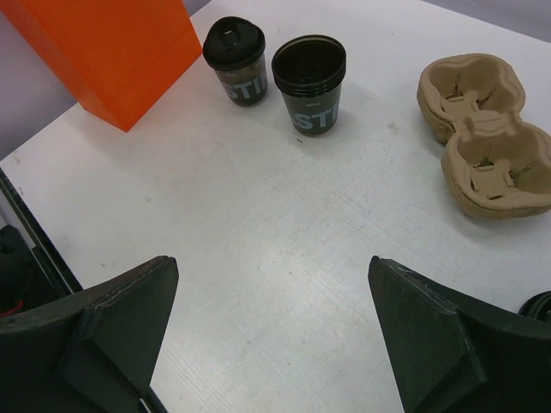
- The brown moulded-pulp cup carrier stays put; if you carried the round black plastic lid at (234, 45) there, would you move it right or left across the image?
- Right
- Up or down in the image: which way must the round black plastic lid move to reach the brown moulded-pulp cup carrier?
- Down
